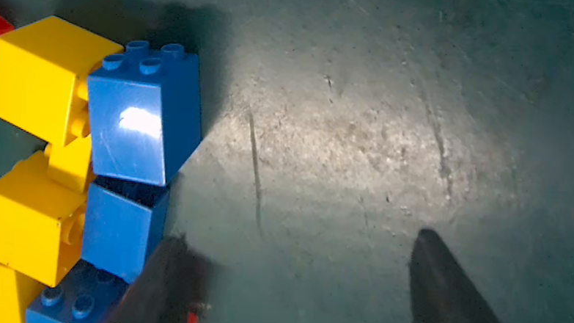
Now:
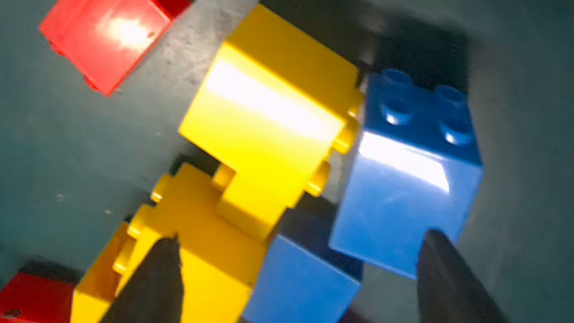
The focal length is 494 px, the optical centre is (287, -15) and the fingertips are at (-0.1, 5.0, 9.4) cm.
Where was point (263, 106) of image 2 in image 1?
[31, 80]
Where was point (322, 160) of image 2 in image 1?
[71, 108]
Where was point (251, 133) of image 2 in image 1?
[28, 100]
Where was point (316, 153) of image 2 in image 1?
[67, 104]
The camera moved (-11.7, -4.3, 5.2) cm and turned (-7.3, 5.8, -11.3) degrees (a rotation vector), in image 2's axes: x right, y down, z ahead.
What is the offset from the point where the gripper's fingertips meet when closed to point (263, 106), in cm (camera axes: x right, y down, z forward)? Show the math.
Same point in image 1: (31, 80)
Lens distortion: small
Without the rotation = (31, 80) rotated by (7.3, -5.8, 11.3) degrees = (-41, -39)
Shift in x = -41 - 263 = -304 px
Pixels from centre = -41 - 287 = -328 px
Depth = (focal length * move right - pixels from centre * move ahead) / shift = (494 * (-11.7) - (-328) * 5.2) / (-304) = (-5779.8 - (-1705.6)) / (-304) = -4074.2 / (-304) = 13.4 cm
Right of the camera: about -0.6 cm
Down from the camera: about 3.1 cm
Offset = (right, down, depth) - fingertips = (-0.6, 3.1, 13.4) - (-0.1, 5.0, 9.4) = (-0.5, -1.9, 4.0) cm
Between the fingers? no
